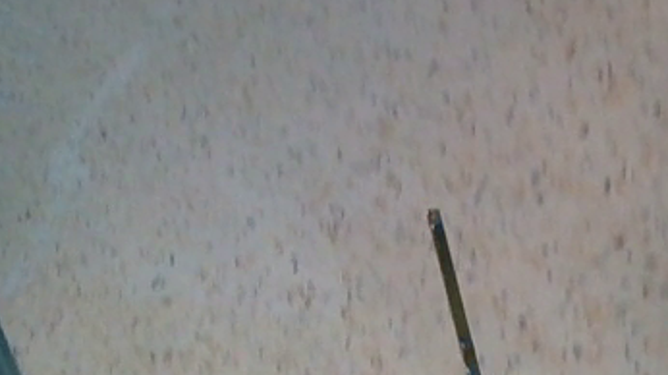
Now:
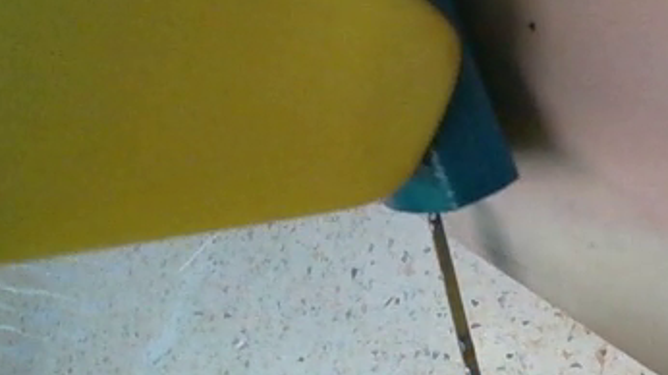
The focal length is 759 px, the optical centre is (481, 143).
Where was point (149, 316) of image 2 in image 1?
[93, 26]
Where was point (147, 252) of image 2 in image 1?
out of view
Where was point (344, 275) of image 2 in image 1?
out of view
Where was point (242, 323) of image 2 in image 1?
[195, 31]
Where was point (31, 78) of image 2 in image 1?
out of view
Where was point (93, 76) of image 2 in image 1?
out of view
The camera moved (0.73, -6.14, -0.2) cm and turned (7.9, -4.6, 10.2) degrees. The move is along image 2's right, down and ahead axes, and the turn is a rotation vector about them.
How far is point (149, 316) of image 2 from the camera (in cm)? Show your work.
In image 1: (93, 26)
Lens distortion: small
Corrected for the turn = (93, 26) rotated by (-7.9, 4.6, -10.2) degrees = (164, 195)
Disparity in y = 195 - 316 = -121 px
Pixels from centre = 195 - 143 = 52 px
Depth = (focal length * move down - pixels from centre * move ahead) / disparity = (759 * (-6.14) - 52 * (-0.2)) / (-121) = (-4660.26 - (-10.4)) / (-121) = -4649.86 / (-121) = 38.4 cm
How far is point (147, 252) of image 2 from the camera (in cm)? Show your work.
In image 1: out of view, so can't triangulate
Estimated depth: about 40.4 cm
